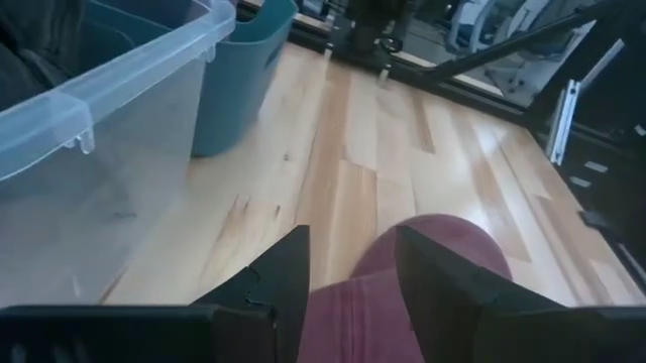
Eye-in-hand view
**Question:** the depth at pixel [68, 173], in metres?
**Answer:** About 0.12 metres from the camera.

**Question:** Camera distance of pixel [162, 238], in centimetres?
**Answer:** 23 centimetres, roughly.

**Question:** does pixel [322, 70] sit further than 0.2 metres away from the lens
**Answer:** Yes

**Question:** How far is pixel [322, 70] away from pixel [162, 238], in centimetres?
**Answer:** Straight line: 39 centimetres.

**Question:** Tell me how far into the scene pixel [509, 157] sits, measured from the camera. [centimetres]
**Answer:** The depth is 51 centimetres.

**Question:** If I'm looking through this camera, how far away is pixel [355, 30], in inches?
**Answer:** The camera is 22 inches from pixel [355, 30].

